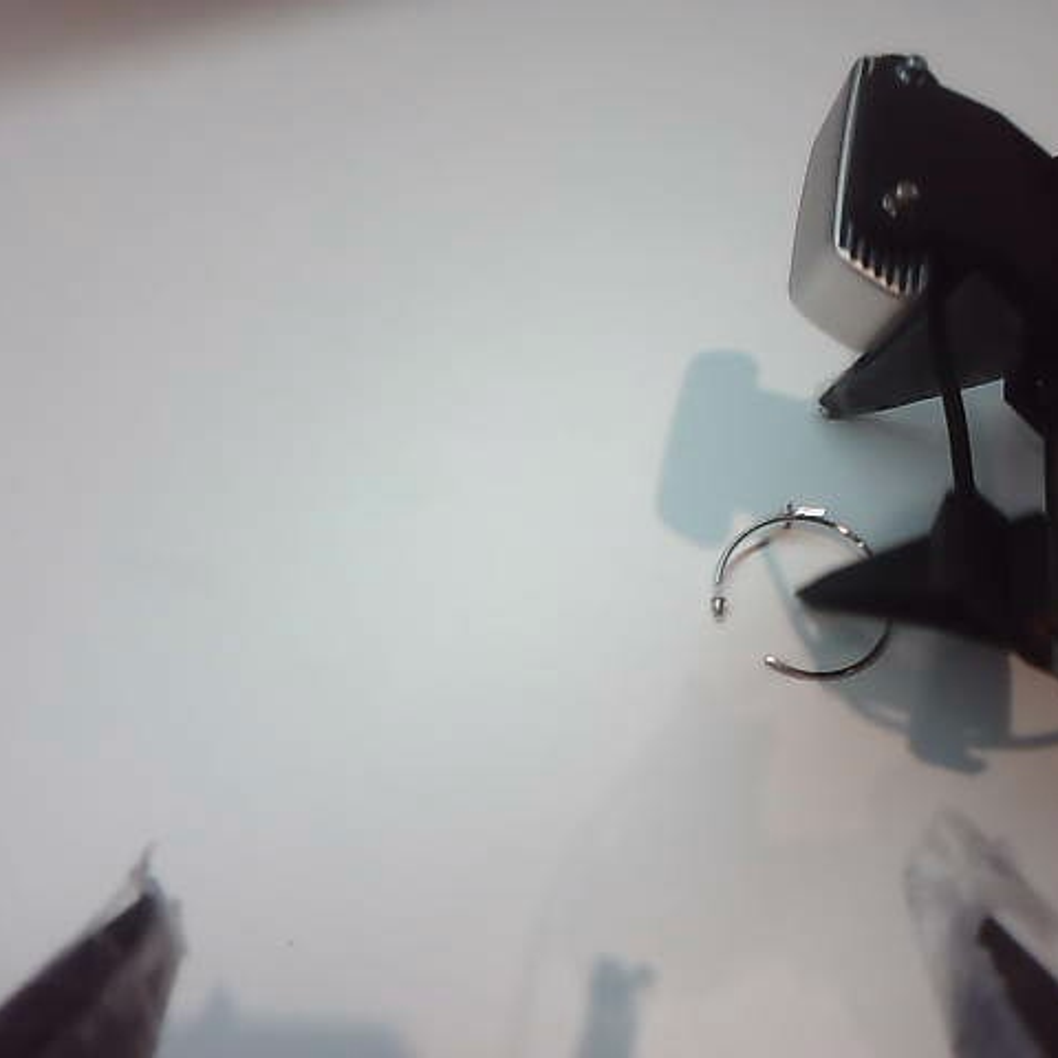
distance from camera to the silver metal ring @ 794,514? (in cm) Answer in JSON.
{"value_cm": 32.4}

